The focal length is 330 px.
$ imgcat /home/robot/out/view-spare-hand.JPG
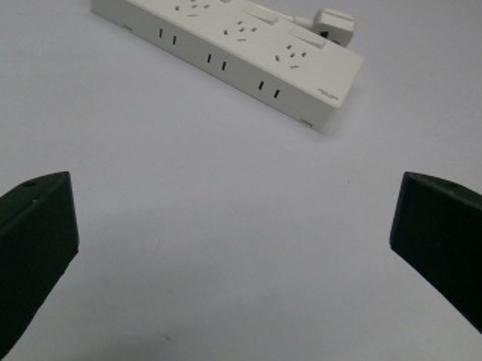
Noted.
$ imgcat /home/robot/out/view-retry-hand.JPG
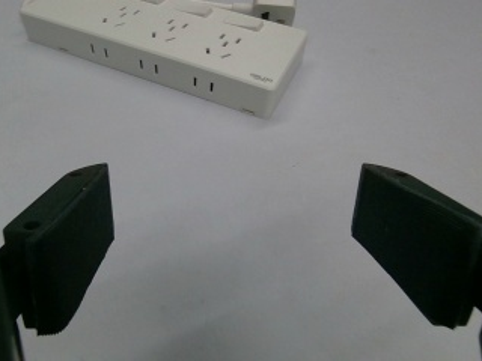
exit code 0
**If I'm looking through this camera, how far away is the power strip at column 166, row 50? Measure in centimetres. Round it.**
about 22 cm

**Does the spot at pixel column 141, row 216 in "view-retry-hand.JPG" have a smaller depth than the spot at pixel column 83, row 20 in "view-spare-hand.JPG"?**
yes

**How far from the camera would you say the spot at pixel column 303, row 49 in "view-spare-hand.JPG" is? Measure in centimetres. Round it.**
about 26 cm

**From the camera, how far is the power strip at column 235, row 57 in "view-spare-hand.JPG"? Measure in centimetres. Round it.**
about 23 cm

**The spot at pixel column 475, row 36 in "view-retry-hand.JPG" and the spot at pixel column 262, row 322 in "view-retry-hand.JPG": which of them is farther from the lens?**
the spot at pixel column 475, row 36 in "view-retry-hand.JPG"

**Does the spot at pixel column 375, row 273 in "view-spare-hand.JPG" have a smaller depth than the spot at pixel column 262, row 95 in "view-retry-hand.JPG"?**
yes

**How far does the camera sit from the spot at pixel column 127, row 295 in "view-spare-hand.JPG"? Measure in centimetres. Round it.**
about 14 cm

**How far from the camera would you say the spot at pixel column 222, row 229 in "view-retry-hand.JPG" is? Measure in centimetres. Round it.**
about 17 cm

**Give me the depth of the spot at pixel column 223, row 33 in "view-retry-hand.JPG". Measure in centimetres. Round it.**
about 24 cm

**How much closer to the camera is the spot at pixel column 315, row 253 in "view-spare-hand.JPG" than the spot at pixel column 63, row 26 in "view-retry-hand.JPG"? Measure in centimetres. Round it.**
6 cm

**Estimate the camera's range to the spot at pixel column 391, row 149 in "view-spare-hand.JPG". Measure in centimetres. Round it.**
about 25 cm

